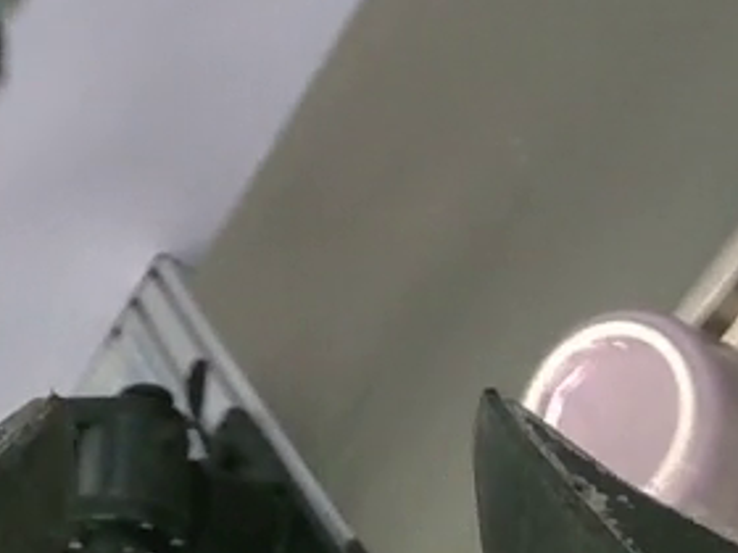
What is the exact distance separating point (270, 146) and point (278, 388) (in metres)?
0.21

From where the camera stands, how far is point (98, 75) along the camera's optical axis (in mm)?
740

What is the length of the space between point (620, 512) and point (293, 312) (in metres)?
0.57

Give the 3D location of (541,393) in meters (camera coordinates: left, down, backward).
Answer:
(-0.062, 0.042, -0.377)

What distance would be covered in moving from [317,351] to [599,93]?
0.23 m

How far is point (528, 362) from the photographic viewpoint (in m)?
0.51

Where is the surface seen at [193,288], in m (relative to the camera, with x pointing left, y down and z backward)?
(0.134, 0.009, -0.779)

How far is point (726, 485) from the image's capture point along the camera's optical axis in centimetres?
32.9

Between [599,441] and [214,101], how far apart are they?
51.1cm

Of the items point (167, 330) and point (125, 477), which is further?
point (167, 330)

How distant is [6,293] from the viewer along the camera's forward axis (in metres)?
0.79

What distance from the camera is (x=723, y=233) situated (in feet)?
1.48

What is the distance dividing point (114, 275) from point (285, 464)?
28.6 cm

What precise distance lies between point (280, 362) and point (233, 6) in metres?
0.28

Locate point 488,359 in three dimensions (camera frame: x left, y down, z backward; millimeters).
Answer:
(-59, 42, -526)

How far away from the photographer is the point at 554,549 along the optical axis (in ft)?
0.35

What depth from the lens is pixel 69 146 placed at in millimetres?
756

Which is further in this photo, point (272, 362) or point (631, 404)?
point (272, 362)

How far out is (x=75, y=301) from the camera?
81.6 cm

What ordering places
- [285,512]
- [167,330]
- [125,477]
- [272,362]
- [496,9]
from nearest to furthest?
[125,477] → [285,512] → [496,9] → [272,362] → [167,330]

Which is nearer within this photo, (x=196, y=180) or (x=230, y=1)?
(x=230, y=1)

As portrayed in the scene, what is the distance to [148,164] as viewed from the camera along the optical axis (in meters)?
0.79

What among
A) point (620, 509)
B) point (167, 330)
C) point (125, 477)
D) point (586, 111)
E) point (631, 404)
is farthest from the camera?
point (167, 330)
